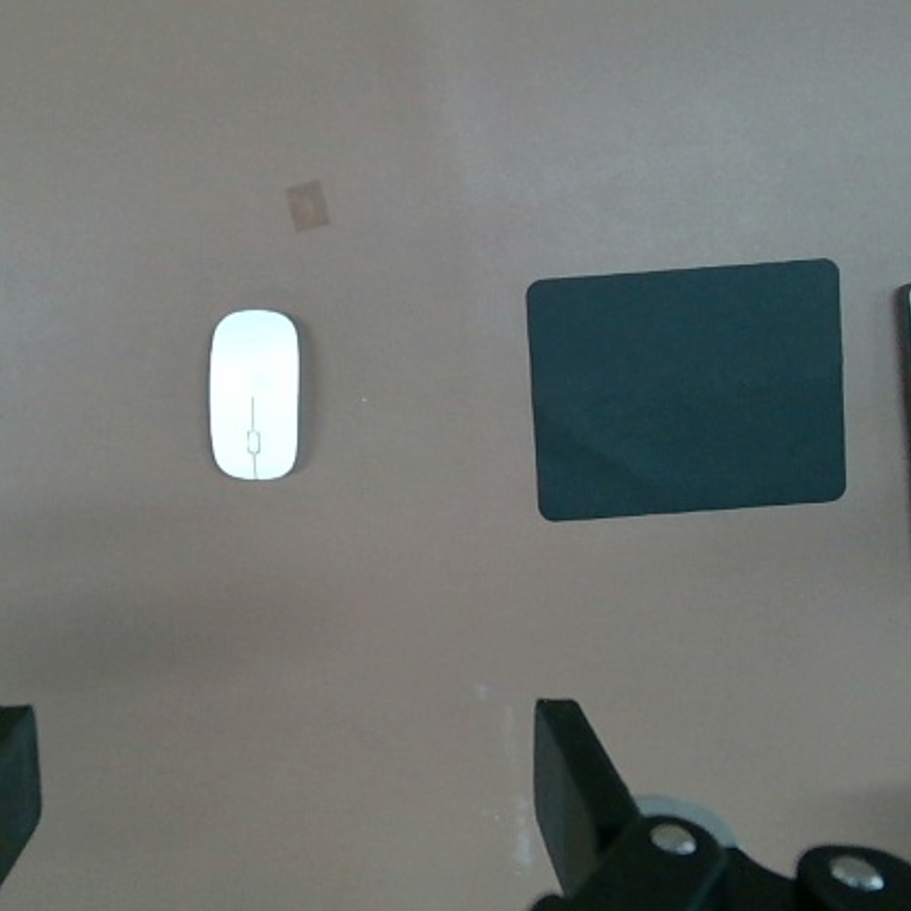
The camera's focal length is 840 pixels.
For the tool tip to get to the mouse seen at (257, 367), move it 0.047 m left, 0.049 m up and 0.393 m forward.
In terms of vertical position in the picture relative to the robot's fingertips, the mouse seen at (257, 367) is further up.
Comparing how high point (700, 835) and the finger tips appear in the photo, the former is lower.
